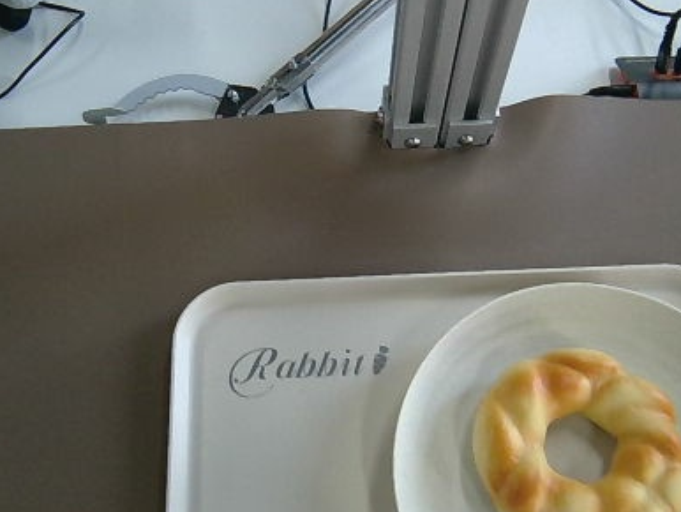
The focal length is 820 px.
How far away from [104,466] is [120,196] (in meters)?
0.163

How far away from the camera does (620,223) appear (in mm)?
484

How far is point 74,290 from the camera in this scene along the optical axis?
1.522 feet

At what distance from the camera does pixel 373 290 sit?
0.460 meters

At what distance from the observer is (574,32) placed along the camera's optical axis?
68.7cm

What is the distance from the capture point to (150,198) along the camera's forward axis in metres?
0.491

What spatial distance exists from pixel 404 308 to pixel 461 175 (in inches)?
3.73

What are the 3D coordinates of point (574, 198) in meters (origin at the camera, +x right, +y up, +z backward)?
(0.139, 0.034, -0.491)

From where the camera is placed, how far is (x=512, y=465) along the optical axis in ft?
1.282

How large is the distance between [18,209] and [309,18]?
320 mm

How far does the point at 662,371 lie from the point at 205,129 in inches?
11.91

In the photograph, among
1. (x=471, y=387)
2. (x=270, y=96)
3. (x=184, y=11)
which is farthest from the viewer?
(x=184, y=11)

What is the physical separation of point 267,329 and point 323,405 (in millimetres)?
54

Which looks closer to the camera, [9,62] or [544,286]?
[544,286]

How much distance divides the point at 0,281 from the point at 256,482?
190mm

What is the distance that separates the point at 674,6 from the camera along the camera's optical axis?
0.700 m

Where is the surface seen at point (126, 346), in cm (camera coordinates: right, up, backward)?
(-11.9, -5.0, -44.9)

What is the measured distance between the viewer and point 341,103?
25.81 inches

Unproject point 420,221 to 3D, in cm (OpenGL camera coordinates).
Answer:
(4.7, 2.0, -48.4)

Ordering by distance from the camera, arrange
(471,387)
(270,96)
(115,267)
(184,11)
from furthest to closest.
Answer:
1. (184,11)
2. (270,96)
3. (115,267)
4. (471,387)

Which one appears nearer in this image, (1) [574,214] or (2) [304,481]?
(2) [304,481]

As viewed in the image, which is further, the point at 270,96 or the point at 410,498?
the point at 270,96

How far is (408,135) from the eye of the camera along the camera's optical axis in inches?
19.44
